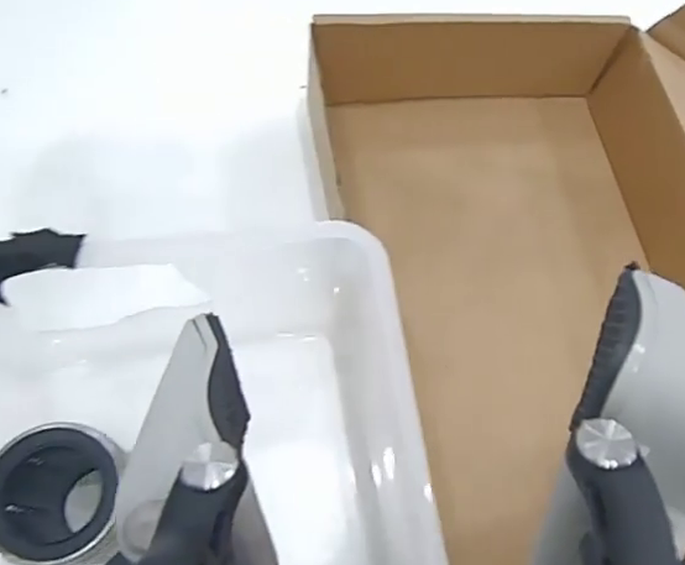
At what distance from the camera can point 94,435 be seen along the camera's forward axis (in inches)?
9.32

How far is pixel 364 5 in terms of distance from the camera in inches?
17.07

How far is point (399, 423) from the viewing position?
0.218 m

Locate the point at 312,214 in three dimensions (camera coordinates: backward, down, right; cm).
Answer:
(-36.2, -4.0, -2.0)

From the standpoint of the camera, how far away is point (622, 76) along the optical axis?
37.6 centimetres

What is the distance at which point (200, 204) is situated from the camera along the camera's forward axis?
35.8 cm

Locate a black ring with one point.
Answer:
[46, 491]

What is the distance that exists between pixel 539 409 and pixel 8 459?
24.7cm

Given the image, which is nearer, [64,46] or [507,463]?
[507,463]

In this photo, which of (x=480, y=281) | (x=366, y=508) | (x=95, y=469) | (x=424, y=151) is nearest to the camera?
(x=95, y=469)

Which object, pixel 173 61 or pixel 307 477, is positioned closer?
pixel 307 477

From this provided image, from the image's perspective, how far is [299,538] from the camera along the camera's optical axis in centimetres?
28.8

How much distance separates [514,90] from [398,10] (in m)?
0.107

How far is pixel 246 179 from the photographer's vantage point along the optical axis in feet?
1.204

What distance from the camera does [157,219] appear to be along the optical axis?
1.155 feet

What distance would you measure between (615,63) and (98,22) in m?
0.338

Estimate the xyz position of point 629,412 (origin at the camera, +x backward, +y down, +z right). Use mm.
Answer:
(-90, 21, 46)

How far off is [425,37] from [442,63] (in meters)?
0.026
